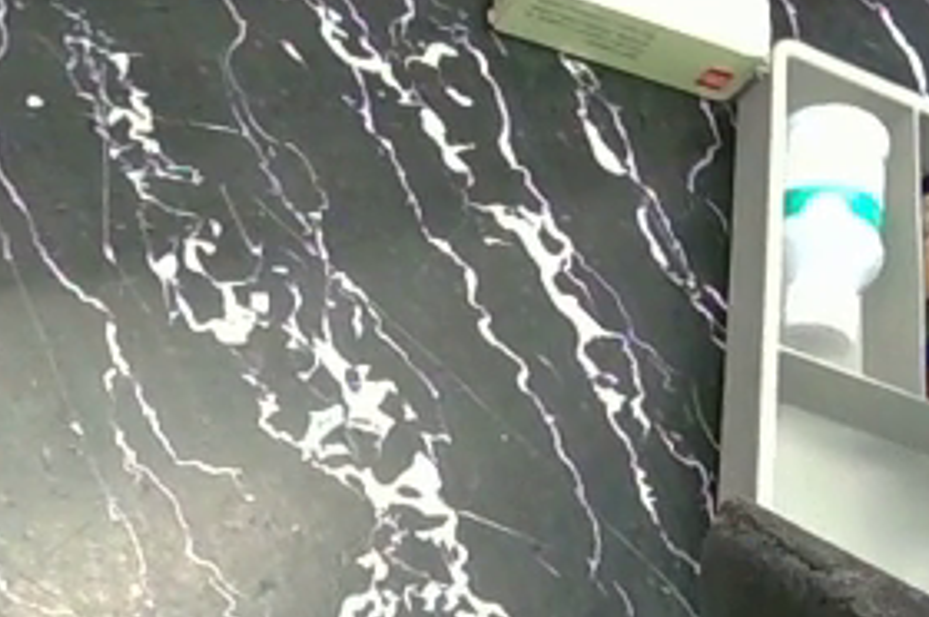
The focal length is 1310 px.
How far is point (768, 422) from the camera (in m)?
0.46
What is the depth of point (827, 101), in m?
0.54
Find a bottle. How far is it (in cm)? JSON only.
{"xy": [837, 144], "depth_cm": 51.0}
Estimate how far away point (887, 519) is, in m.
0.50
